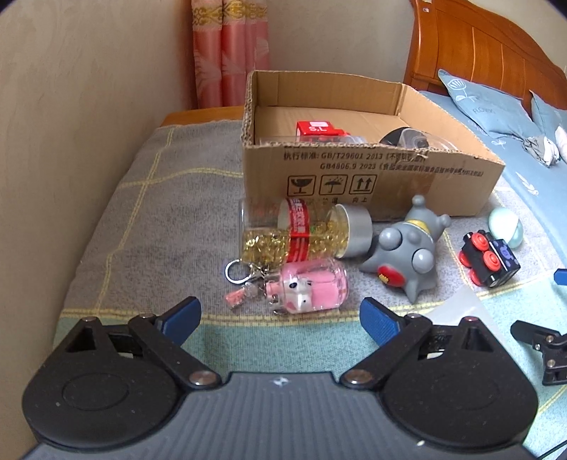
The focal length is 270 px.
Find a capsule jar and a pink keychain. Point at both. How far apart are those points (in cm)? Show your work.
Capsule jar: pixel (301, 232), depth ≈ 16.4 cm
Pink keychain: pixel (306, 288), depth ≈ 15.4 cm
Offset across the image ≈ 3.4 cm
Depth offset = 16.4 - 15.4 = 1.0 cm
Straight-line distance = √(offset across the image² + depth offset²) = √(3.4² + 1.0²) = 3.5 cm
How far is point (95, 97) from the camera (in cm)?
20.7
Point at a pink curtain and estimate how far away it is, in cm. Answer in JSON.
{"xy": [228, 53], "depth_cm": 49.5}
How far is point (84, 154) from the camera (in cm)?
20.6
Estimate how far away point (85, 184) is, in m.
0.213
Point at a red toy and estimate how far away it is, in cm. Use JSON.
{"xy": [315, 127], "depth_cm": 24.7}
